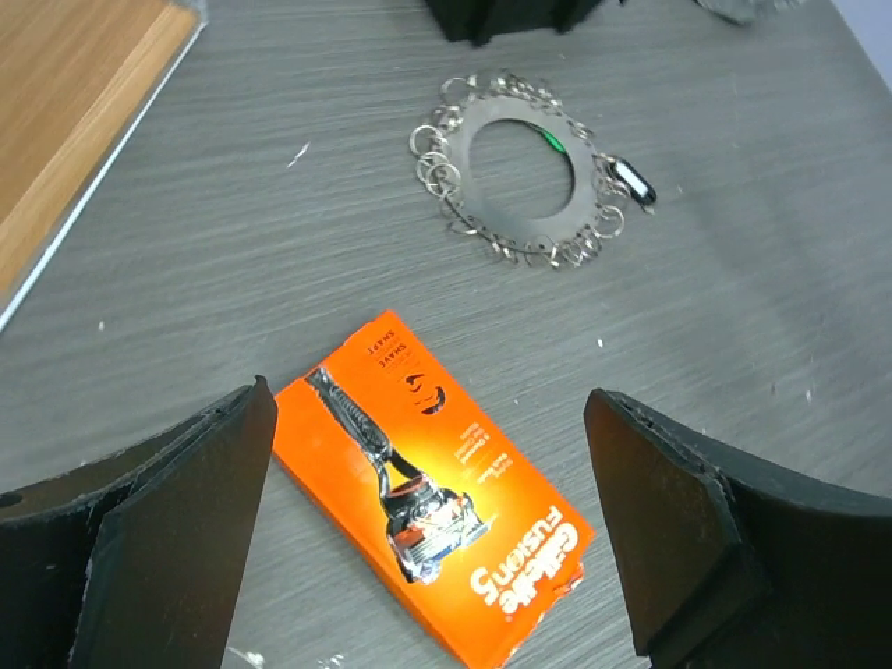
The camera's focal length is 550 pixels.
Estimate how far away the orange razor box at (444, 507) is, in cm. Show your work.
Real span ≈ 17.9 cm
Edges: (314, 367), (544, 615)
Apparent span = √((544 − 314)² + (615 − 367)²) = 338 px
Distance from the camera = focal length × real span / apparent span = 550 × 17.9 / 338 = 29.1 cm
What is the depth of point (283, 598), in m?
0.272
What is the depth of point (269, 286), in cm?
32.3
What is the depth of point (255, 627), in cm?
26.4
